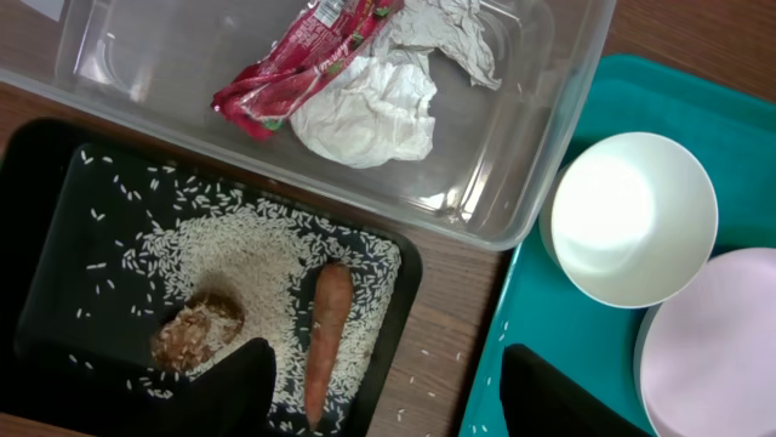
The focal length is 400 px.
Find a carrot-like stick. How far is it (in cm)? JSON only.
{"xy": [335, 283], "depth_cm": 27.2}
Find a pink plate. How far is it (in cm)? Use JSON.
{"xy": [707, 372], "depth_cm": 32.5}
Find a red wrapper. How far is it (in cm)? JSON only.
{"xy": [335, 26], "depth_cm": 26.4}
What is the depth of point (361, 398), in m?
0.30
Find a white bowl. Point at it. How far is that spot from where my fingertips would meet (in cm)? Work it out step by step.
Where the fingertips would meet: pixel (385, 359), depth ~ 9.5 cm
White bowl: pixel (632, 213), depth ~ 31.1 cm
Ahead = object depth - fingertip depth = 31.1 - 9.5 = 21.6 cm
Right of the fingertips ~ 19.3 cm
Down from the fingertips ~ -3.9 cm
Distance = sqrt(ahead**2 + right**2 + down**2) = sqrt(21.6**2 + 19.3**2 + (-3.9)**2) = 29.2 cm
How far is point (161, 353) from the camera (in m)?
0.27
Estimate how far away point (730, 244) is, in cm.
32.3
